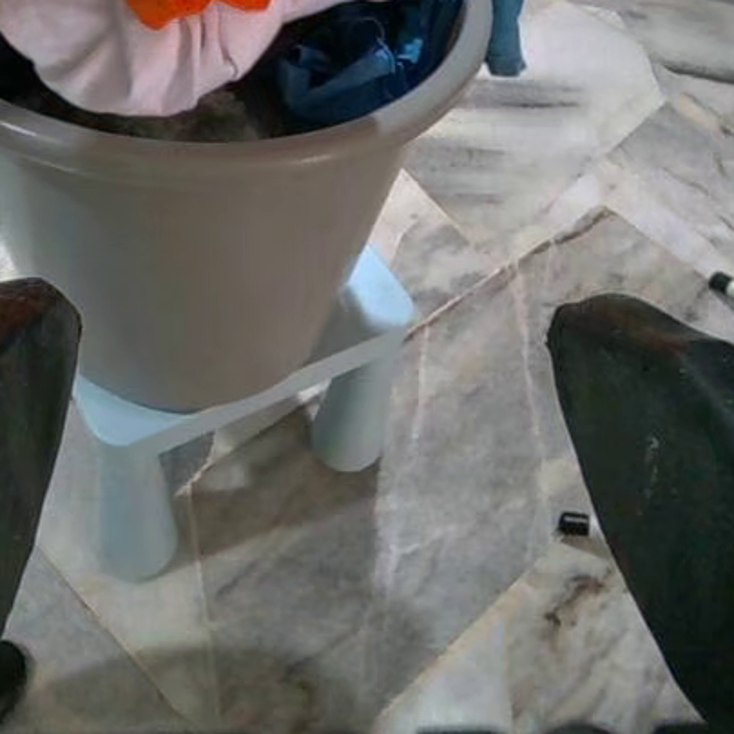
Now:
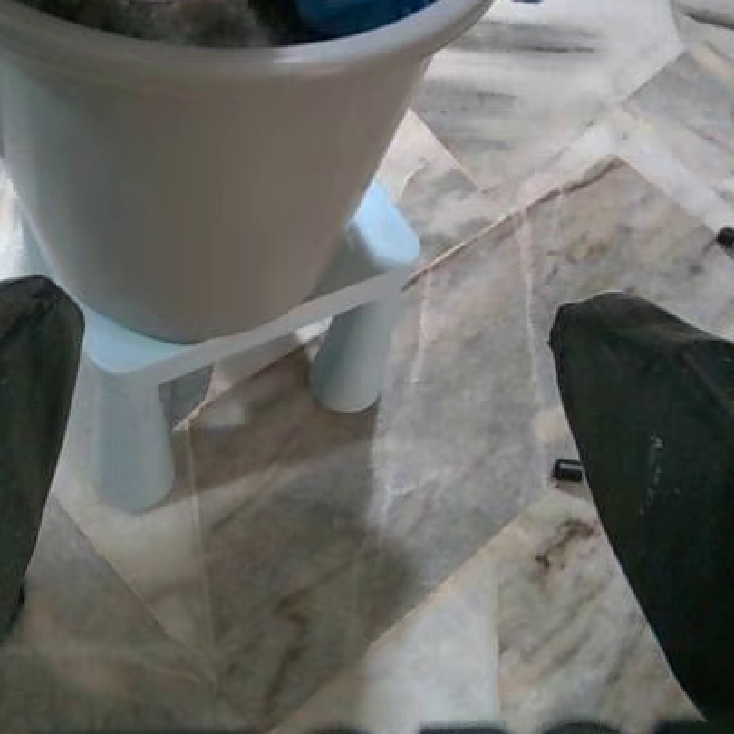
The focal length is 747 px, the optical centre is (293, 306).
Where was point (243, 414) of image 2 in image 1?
[245, 476]
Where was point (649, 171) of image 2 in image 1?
[639, 220]
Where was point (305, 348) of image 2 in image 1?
[305, 408]
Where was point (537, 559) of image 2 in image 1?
[546, 617]
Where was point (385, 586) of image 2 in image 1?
[393, 650]
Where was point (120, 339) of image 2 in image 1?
[122, 412]
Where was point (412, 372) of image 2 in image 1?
[412, 428]
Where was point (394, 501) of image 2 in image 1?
[399, 560]
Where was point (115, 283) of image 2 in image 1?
[114, 357]
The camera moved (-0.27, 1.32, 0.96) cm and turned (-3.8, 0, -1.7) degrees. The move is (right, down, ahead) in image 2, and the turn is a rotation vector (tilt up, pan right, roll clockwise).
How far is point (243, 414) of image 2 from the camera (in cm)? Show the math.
Match in image 1: (245, 476)
Lens distortion: small
Without the rotation = (245, 476) rotated by (3.8, 0, 1.7) degrees = (241, 423)
Shift in y = 423 − 414 = 9 px, too small to triangulate
Depth ≈ 87.3 cm
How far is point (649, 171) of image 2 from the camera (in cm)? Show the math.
Match in image 1: (639, 220)
Lens distortion: small
Without the rotation = (639, 220) rotated by (3.8, 0, 1.7) degrees = (645, 180)
Shift in y = 180 − 171 = 9 px, too small to triangulate
Depth ≈ 116.3 cm
